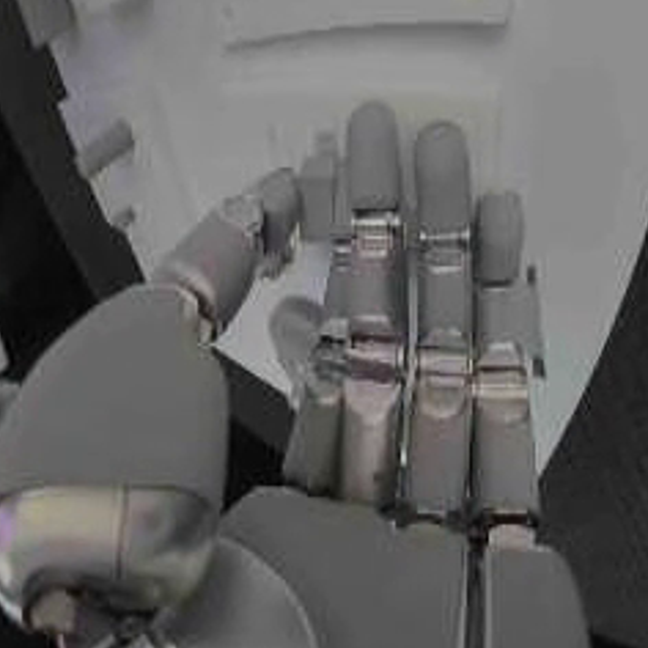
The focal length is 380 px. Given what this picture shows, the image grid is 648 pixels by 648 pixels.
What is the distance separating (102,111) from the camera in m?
0.204

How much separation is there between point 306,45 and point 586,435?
18.6 cm

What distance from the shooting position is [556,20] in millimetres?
78

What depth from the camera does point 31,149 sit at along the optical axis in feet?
1.340

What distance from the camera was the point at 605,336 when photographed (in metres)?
0.124

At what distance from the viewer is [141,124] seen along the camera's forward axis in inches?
7.42

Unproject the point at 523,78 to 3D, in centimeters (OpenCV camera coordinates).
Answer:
(6.1, -5.6, 9.3)

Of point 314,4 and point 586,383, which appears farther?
point 586,383

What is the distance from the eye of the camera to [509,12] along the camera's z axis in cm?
8.3

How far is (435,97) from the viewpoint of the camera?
106mm

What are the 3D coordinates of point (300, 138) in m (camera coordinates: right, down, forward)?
(-0.008, -0.060, 0.142)

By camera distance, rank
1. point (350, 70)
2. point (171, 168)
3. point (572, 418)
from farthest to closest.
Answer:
point (171, 168) → point (572, 418) → point (350, 70)

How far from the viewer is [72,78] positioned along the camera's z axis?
224mm

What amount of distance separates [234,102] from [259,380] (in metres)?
0.229

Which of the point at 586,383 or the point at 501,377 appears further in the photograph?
the point at 586,383

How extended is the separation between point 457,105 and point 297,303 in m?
0.132

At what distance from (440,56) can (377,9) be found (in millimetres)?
23

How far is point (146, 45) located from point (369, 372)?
18.1 cm

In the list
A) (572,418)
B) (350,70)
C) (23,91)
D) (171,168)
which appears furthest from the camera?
(23,91)

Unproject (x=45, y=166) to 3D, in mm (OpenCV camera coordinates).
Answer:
(-384, -171, 403)

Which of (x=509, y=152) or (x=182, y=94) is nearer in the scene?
(x=509, y=152)

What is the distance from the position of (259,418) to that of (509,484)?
34.4cm

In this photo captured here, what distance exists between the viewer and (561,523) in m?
0.202
